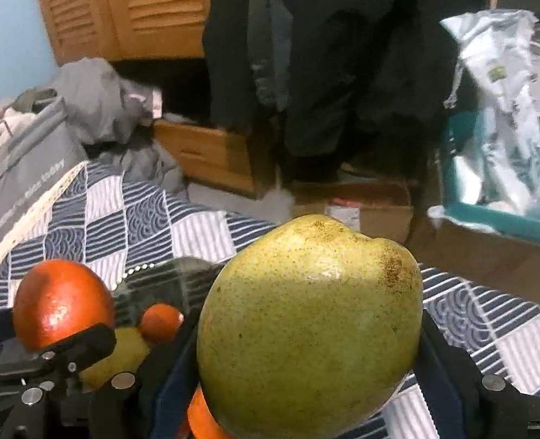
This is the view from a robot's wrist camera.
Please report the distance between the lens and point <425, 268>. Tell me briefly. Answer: That's 0.330 meters.
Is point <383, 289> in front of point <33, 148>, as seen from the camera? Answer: yes
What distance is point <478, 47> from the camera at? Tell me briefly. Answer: Looks like 0.364 meters.
